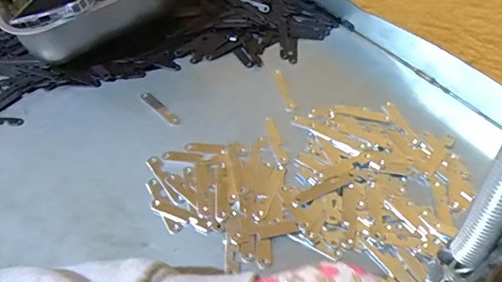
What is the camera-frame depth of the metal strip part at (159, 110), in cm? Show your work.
Edge pixels: (142, 93), (178, 124)
Actual size parallel to the image plane ≈ 4.5 cm
Size in the image = sqrt((178 - 142)^2 + (124 - 93)^2) = 48 px
Focal length ≈ 480 px
Depth = focal length * actual size / size in the image = 480 * 4.5 / 48 = 45.0 cm
